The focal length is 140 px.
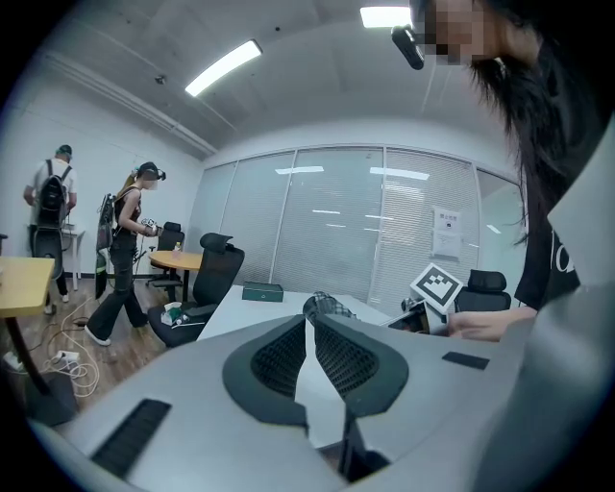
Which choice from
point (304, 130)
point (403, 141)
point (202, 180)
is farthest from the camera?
point (202, 180)

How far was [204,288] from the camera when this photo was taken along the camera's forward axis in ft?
3.313

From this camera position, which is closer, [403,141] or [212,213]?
[403,141]

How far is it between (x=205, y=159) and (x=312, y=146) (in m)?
2.386

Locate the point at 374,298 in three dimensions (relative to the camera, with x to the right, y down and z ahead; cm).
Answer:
(61.1, 49.5, 122.6)

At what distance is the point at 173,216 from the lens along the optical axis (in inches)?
80.45

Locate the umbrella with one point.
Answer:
(327,305)

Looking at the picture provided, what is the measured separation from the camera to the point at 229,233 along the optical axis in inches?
74.11

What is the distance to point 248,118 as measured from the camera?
2104 millimetres

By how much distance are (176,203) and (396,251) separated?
3.404 meters

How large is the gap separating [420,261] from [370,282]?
50.5 centimetres

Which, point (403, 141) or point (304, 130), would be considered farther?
point (304, 130)

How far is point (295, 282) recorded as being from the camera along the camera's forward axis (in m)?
1.496

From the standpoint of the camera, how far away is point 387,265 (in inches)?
48.11

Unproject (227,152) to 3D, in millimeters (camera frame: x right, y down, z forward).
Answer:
(-1450, -1667, 2152)

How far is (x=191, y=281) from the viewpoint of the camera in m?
1.966

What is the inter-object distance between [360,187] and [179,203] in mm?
2989

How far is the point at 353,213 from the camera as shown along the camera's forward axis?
138.0cm
